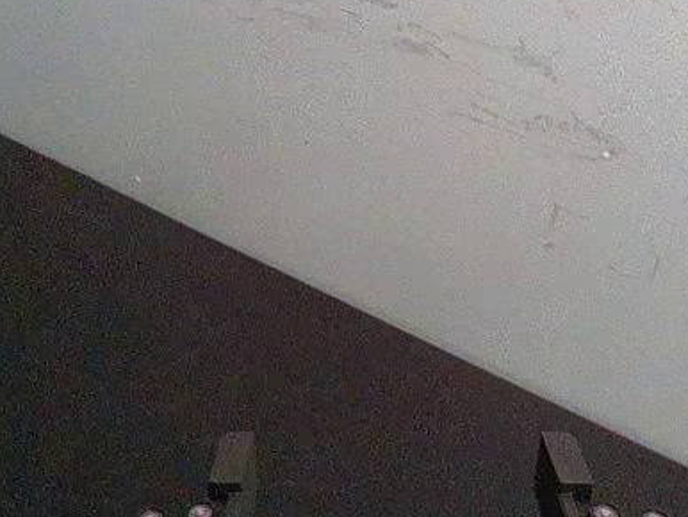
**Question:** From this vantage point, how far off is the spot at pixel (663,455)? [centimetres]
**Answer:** 43.8 centimetres.

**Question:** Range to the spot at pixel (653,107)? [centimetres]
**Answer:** 35.9 centimetres.

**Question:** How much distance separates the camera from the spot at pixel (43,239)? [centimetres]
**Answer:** 39.9 centimetres.

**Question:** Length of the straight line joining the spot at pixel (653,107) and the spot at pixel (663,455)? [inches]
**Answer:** 8.7 inches.

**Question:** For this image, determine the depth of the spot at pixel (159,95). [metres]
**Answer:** 0.447 metres.

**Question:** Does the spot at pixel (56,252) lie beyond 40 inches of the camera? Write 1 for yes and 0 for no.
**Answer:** 0

